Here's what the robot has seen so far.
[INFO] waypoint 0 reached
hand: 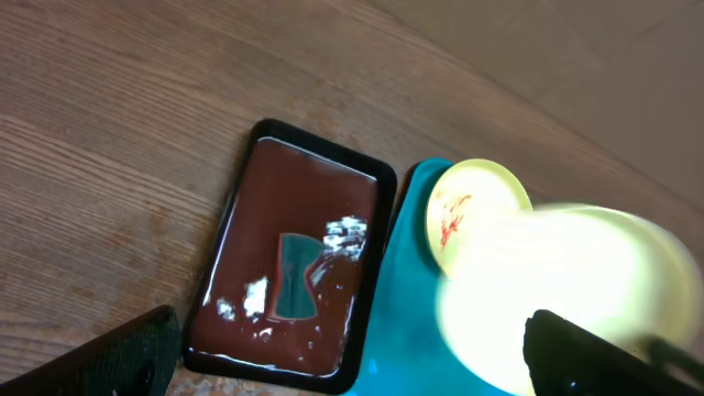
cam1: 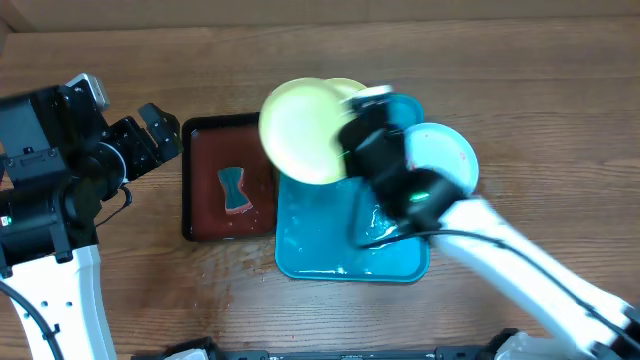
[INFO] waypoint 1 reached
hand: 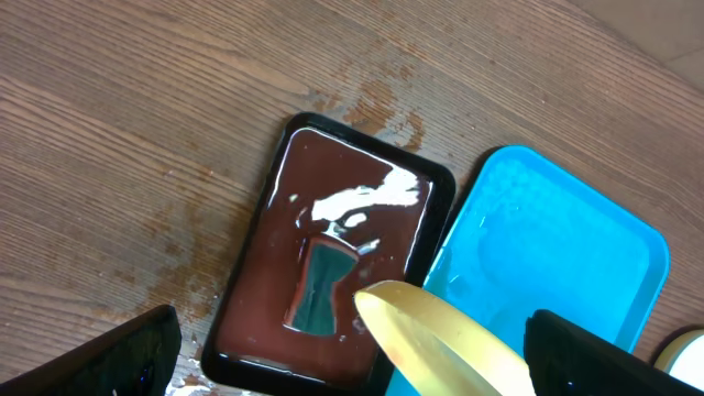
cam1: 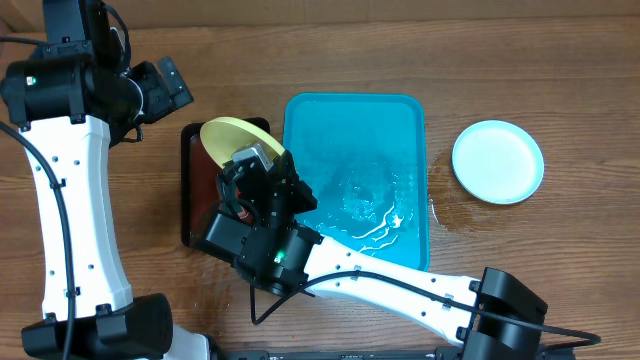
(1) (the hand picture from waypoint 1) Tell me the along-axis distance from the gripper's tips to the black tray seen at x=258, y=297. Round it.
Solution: about 22 centimeters
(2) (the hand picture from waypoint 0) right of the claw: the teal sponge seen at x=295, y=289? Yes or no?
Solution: no
